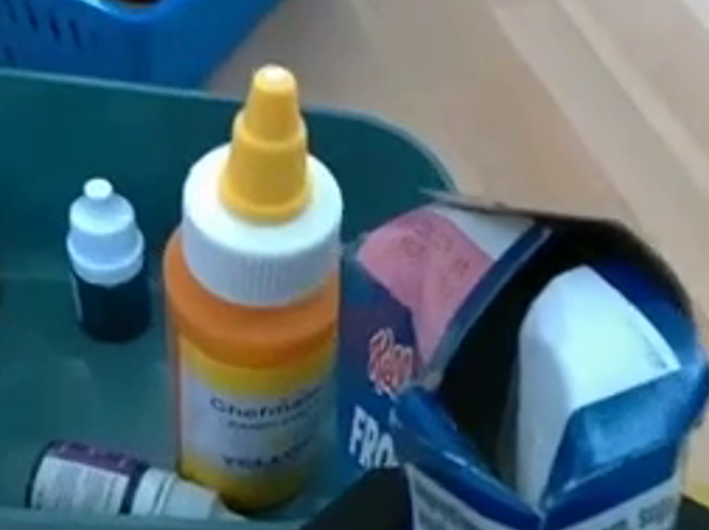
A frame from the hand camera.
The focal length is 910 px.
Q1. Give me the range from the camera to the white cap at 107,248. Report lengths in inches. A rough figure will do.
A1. 8

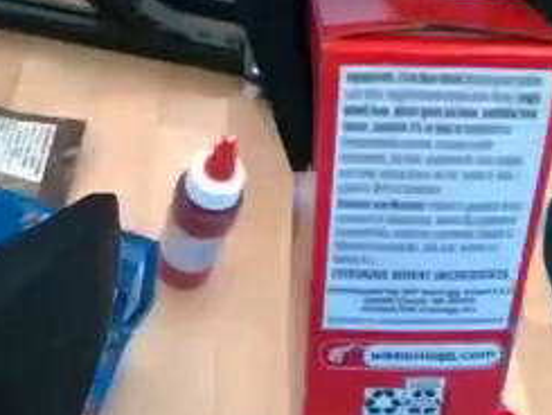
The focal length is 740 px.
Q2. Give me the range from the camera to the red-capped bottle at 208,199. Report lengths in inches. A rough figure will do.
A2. 14

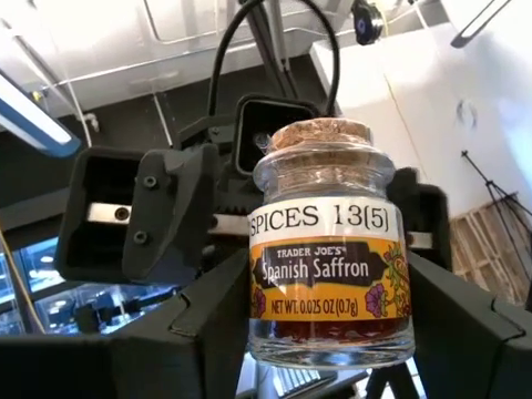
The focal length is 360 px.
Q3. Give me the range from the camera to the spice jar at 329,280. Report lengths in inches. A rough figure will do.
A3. 3

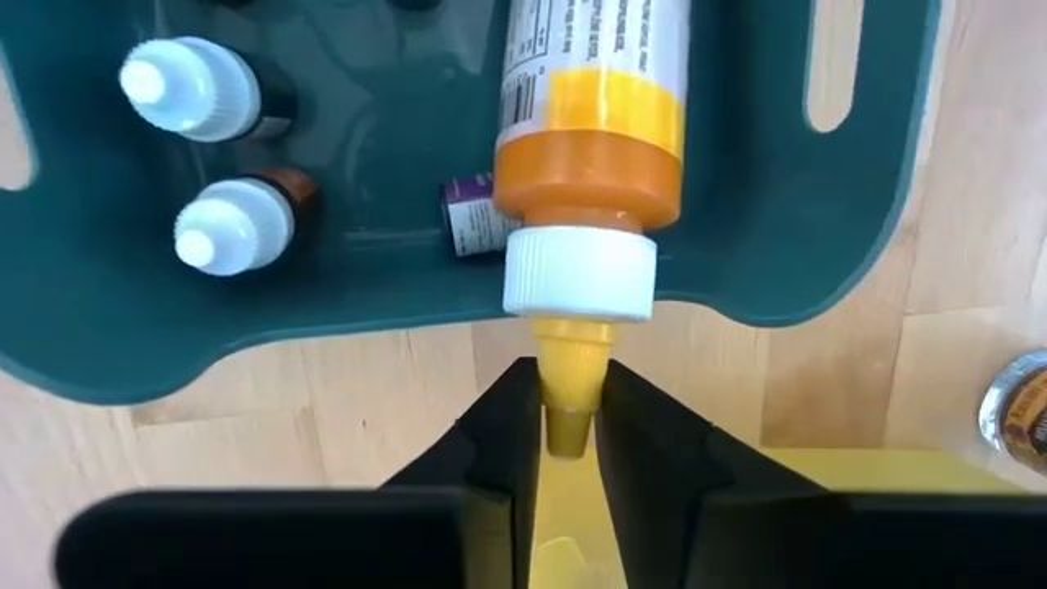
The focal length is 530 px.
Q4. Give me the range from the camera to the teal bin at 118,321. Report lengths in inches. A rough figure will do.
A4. 4

